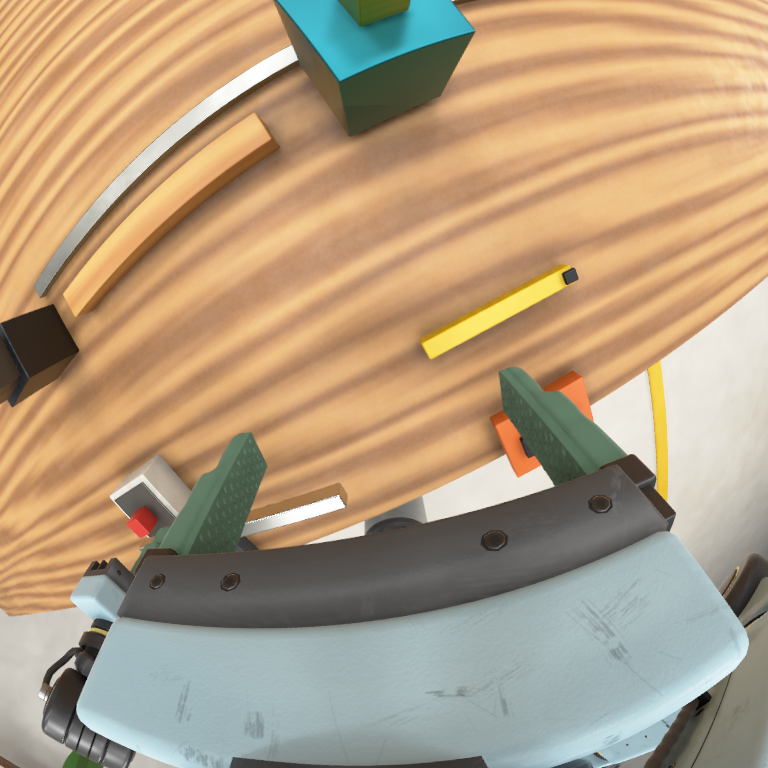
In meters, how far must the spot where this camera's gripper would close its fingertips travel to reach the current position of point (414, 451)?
0.28

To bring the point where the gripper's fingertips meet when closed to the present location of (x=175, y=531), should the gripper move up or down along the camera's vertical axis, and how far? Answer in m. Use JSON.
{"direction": "down", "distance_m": 0.031}

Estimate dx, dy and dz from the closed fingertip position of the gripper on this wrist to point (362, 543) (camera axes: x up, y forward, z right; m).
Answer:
(-0.013, -0.090, -0.001)

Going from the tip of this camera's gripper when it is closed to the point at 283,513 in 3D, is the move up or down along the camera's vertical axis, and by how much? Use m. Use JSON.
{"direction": "down", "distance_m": 0.093}

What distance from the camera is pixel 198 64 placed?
233mm

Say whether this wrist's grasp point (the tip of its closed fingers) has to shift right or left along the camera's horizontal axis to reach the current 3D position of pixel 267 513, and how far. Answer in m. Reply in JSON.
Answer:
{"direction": "left", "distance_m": 0.098}

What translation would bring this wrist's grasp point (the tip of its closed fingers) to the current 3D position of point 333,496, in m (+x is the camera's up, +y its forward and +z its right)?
(-0.074, 0.120, -0.037)

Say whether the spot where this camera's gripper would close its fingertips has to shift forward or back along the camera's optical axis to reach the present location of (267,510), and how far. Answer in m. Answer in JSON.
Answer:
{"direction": "forward", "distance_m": 0.135}

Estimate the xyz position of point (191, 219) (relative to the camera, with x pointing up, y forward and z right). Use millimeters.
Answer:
(171, 305, -200)

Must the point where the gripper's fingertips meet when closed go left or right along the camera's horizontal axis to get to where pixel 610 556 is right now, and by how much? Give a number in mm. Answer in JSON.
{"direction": "right", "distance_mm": 39}

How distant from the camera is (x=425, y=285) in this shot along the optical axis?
1.131 ft

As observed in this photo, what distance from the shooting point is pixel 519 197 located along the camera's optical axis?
0.31 m

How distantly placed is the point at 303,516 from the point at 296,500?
0.01 metres

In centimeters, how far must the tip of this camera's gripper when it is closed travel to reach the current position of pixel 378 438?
26.2

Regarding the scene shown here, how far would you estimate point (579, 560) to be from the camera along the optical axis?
0.04m

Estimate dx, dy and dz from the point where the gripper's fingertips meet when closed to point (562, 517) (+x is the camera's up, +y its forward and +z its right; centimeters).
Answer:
(-0.7, -9.8, 3.5)

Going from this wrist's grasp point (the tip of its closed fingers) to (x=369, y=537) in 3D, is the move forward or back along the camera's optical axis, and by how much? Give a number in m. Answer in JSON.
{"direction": "back", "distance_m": 0.089}

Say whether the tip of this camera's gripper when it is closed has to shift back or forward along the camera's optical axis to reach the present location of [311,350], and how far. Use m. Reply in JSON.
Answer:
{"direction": "forward", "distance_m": 0.214}

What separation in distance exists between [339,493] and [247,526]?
95mm
